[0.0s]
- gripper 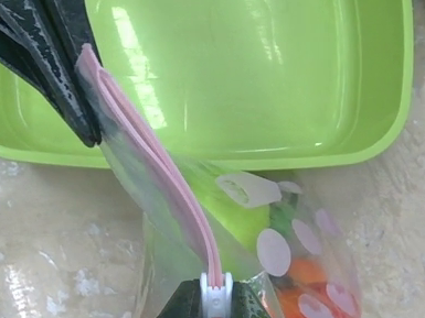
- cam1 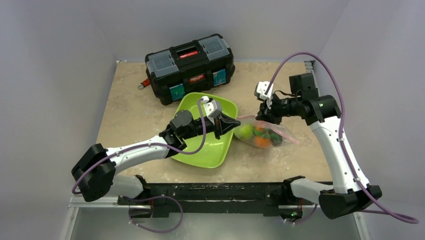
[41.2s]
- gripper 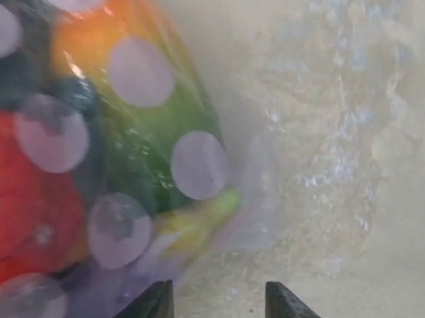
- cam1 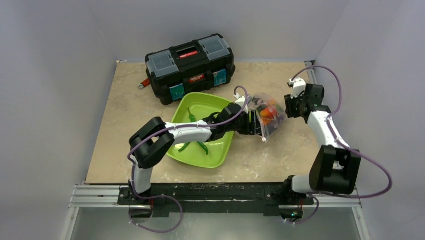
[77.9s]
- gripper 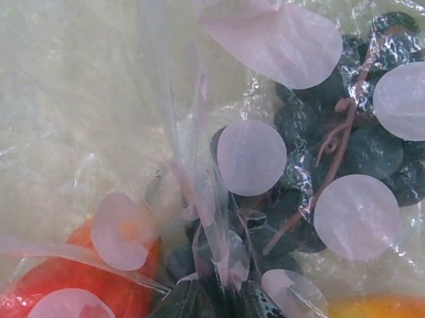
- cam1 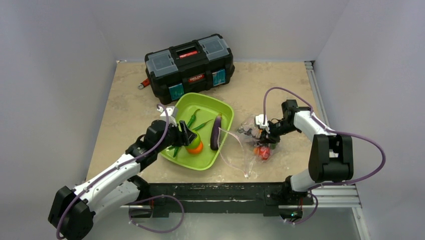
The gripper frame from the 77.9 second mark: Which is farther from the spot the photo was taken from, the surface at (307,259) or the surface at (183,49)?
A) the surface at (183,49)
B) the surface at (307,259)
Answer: A) the surface at (183,49)
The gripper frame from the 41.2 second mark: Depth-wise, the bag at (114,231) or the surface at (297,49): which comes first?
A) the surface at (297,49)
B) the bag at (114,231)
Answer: B) the bag at (114,231)
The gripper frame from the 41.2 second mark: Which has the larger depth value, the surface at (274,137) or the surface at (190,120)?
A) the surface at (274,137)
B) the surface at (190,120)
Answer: A) the surface at (274,137)
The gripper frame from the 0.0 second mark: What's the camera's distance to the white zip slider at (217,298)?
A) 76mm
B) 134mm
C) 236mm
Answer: B) 134mm
